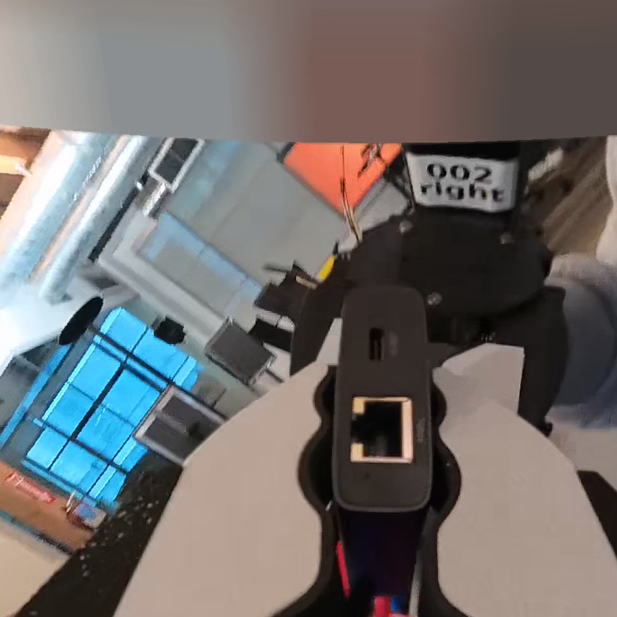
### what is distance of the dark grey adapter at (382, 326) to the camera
0.115 meters

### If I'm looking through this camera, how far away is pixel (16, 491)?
3.475 meters

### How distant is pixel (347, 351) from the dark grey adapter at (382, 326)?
0.010 meters

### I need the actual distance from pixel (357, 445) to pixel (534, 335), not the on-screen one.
0.106 meters

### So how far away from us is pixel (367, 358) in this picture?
0.111 meters

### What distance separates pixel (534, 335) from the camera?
0.181 meters

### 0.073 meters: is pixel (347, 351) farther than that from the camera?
Yes

